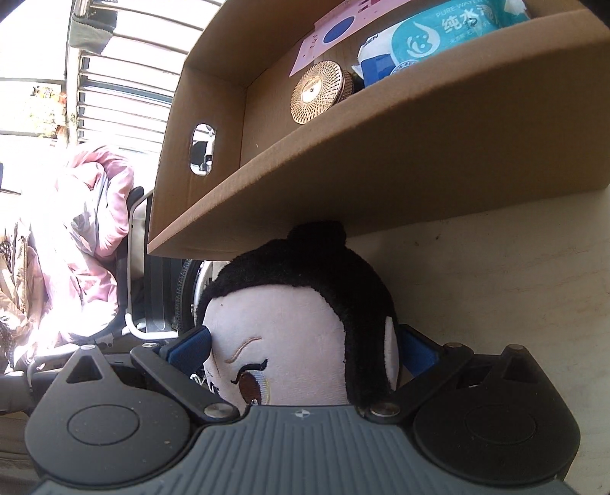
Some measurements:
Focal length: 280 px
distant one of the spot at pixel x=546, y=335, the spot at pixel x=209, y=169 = spot at pixel x=209, y=169
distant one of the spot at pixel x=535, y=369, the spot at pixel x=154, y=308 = spot at pixel x=154, y=308
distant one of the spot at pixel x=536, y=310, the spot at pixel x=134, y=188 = spot at pixel x=134, y=188
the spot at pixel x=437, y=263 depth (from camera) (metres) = 0.134
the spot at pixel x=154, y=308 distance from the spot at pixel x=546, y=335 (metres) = 0.681
